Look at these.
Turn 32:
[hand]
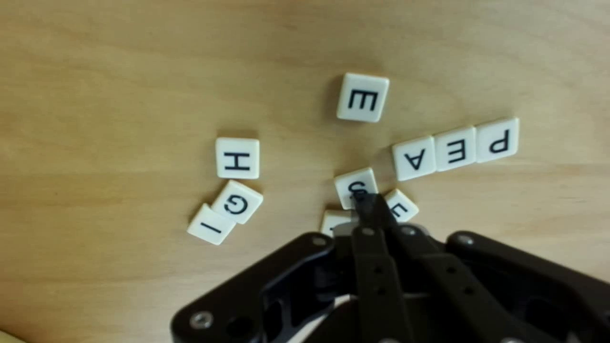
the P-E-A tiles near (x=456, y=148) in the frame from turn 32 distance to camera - 6.3 inches
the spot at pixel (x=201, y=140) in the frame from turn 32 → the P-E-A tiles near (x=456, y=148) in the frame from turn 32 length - 4.5 inches
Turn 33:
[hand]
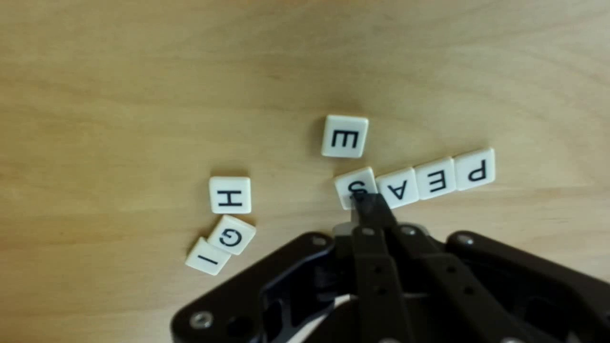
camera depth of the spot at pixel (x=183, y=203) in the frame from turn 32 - 6.7 inches
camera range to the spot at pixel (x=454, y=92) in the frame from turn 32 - 5.9 inches
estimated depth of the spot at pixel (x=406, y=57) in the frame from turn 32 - 5.5 inches
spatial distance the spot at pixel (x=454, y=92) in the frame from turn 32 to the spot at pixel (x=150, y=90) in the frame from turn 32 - 5.0 inches
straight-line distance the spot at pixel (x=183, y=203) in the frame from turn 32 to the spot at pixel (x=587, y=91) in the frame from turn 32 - 7.6 inches
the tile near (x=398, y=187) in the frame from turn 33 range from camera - 6.7 inches
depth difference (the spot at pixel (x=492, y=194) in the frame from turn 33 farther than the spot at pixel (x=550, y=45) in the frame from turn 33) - 1.4 inches
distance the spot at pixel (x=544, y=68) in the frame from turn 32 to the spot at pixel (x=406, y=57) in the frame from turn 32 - 2.4 inches
